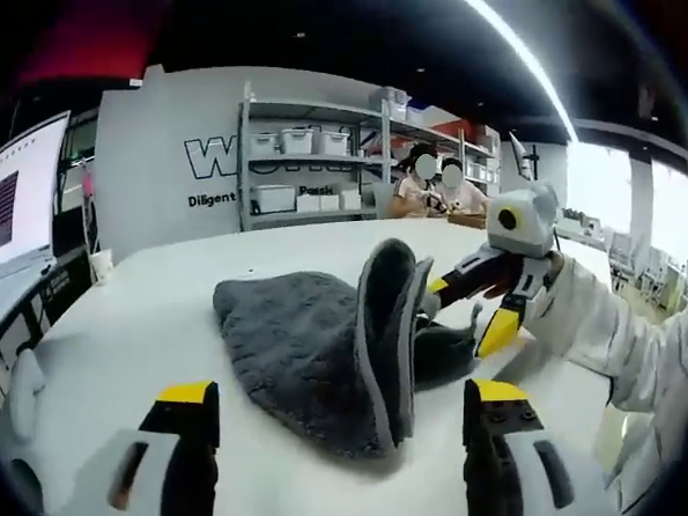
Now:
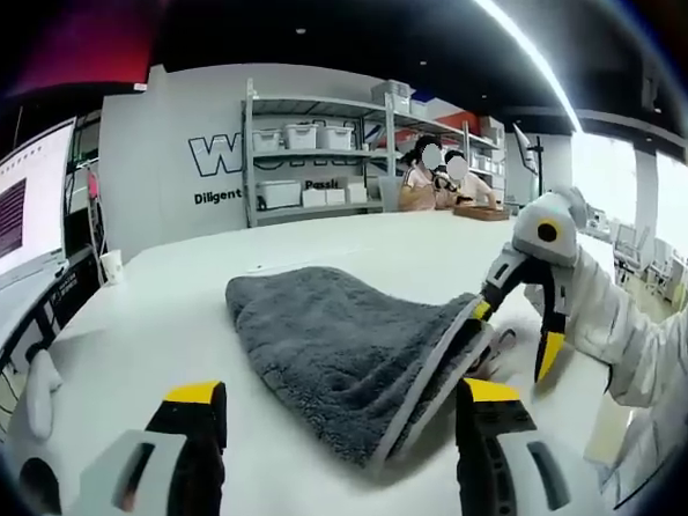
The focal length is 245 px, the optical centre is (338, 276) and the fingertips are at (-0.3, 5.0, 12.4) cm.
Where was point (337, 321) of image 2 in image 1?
[327, 327]
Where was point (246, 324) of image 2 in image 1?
[233, 329]
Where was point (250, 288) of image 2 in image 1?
[238, 292]
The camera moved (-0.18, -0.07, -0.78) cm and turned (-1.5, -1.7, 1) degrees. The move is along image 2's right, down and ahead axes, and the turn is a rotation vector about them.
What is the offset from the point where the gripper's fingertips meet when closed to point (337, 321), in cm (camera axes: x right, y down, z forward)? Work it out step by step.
In image 1: (327, 327)
Lens distortion: small
With the camera's turn undone = (327, 327) rotated by (1.5, 1.7, -1) degrees = (335, 320)
Disparity in x = 335 - 337 = -2 px, too small to triangulate
Estimated depth ≈ 25.8 cm
Right of the camera = (x - centre x) · depth / focal length = (337 - 338) · 25.8 / 245 = -0.1 cm
Down from the camera = (y - centre y) · depth / focal length = (321 - 276) · 25.8 / 245 = 4.7 cm
From the fingertips = (right, down, depth) - fingertips = (-0.1, 4.7, 25.8) - (-0.3, 5.0, 12.4) = (0.2, -0.3, 13.4) cm
Between the fingers? no
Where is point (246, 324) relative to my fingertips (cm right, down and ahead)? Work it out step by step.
In image 1: (233, 329)
Lens distortion: small
With the camera's turn undone = (233, 329) rotated by (1.5, 1.7, -1) degrees = (243, 323)
Disparity in x = 243 - 246 = -3 px, too small to triangulate
Estimated depth ≈ 25.9 cm
Right of the camera ≈ -10.3 cm
Down from the camera ≈ 5.4 cm
From the fingertips = (right, down, depth) - fingertips = (-10.3, 5.4, 25.9) - (-0.3, 5.0, 12.4) = (-10.0, 0.4, 13.5) cm
Between the fingers? no
